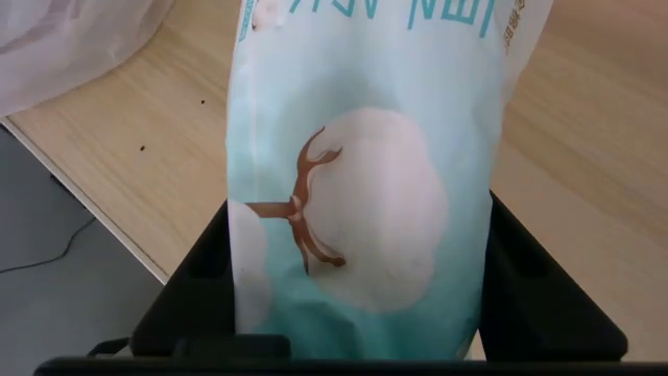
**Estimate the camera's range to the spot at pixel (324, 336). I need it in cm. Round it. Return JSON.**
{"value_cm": 8}

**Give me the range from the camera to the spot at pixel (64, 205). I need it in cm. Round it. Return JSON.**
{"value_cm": 118}

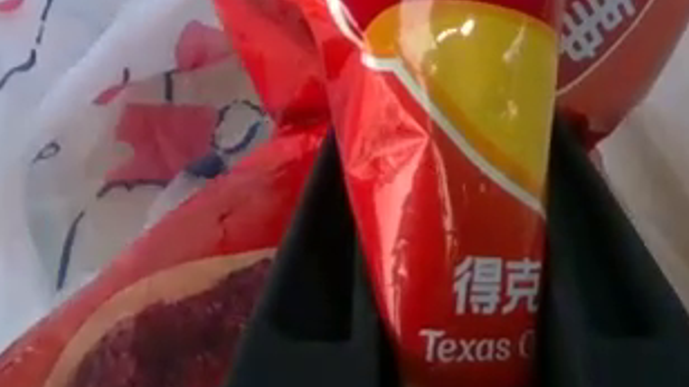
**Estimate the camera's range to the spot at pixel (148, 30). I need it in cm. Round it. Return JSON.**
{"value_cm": 21}

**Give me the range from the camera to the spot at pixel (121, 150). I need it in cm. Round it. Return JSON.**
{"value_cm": 23}

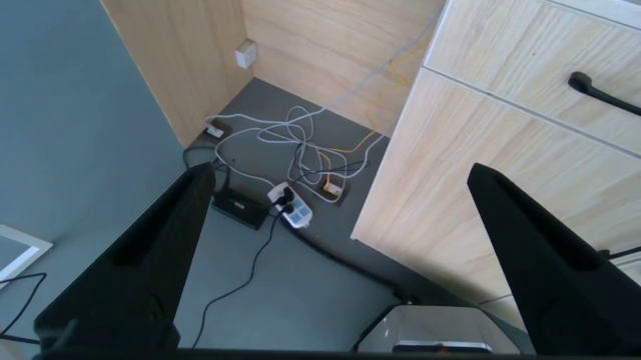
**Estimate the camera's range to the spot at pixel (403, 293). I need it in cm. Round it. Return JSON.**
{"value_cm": 104}

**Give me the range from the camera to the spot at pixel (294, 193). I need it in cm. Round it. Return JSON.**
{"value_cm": 114}

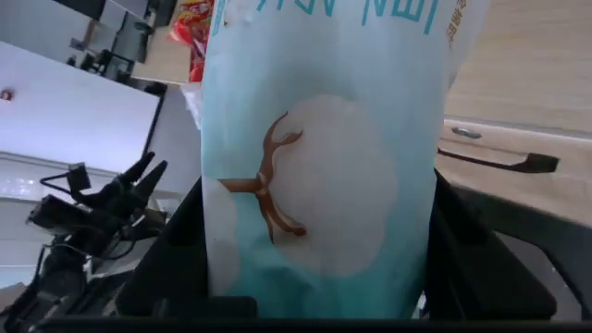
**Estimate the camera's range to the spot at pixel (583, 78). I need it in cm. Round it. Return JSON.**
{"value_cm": 19}

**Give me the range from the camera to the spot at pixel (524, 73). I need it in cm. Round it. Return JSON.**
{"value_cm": 21}

